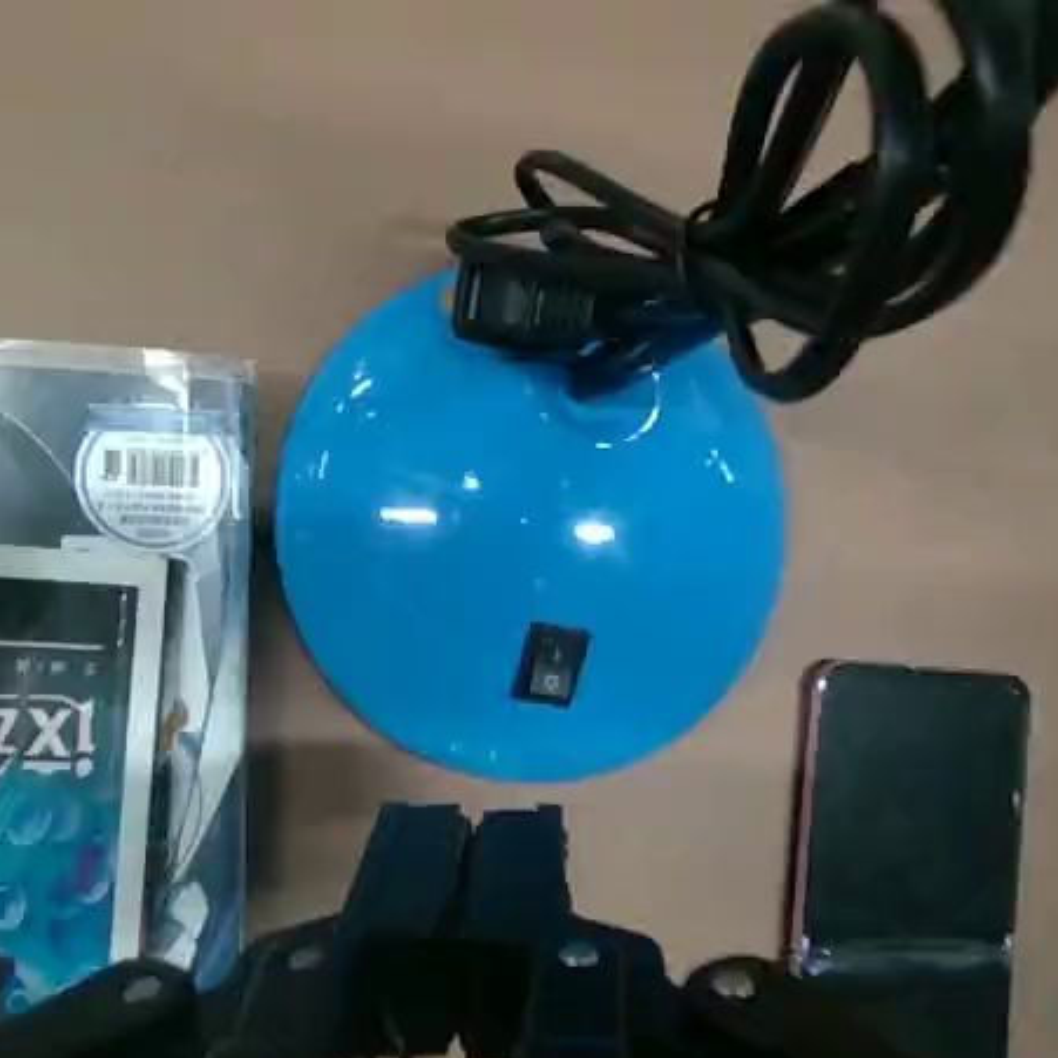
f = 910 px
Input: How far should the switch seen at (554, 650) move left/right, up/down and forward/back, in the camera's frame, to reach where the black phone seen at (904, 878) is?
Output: right: 10.5 centimeters, then down: 7.2 centimeters, then forward: 5.5 centimeters
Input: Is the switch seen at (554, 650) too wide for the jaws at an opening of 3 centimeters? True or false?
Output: false
